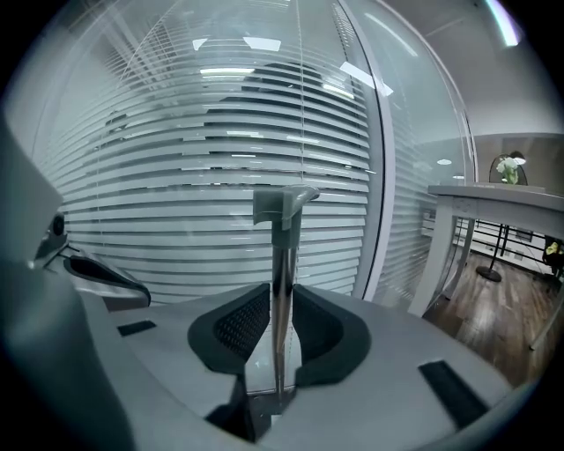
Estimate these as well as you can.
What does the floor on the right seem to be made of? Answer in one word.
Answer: Wood
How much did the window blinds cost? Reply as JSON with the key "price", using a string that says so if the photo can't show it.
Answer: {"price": "can't tell from the photo"}
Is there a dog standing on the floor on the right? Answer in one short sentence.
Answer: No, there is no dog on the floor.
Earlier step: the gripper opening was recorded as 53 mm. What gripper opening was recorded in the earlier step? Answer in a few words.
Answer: 53 mm
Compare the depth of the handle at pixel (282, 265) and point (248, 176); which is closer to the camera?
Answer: The handle at pixel (282, 265)
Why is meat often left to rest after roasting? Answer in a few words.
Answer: To help it keep its juices
